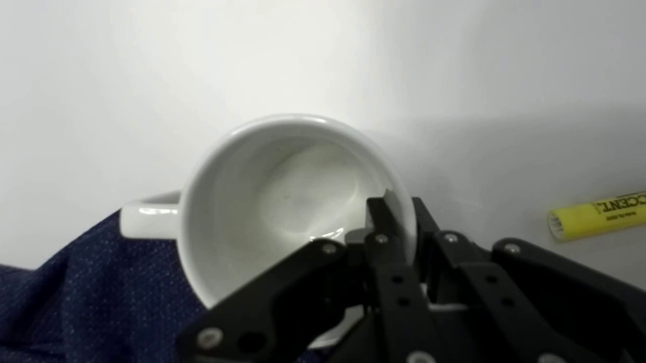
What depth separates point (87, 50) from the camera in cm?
22.2

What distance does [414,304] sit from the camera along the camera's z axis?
8.8 cm

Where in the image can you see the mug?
(303, 187)

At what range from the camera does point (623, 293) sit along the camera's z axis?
0.099 metres

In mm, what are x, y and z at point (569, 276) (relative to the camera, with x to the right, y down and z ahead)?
(69, 27, 105)

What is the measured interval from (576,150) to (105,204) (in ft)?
0.945

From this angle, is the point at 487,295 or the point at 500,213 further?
the point at 500,213

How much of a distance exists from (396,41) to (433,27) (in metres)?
0.022

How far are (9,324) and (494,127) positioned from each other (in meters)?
0.316

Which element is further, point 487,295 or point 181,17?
point 181,17

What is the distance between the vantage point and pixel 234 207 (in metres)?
0.185

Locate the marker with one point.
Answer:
[600,215]

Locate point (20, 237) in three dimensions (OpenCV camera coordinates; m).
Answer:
(-0.196, 0.035, 0.238)

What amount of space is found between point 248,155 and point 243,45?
86 millimetres

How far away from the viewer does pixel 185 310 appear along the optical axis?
0.208 m

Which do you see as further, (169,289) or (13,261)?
(13,261)

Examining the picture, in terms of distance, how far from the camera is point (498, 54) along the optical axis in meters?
0.212

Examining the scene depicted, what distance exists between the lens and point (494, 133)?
0.219m

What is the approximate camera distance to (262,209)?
0.211m
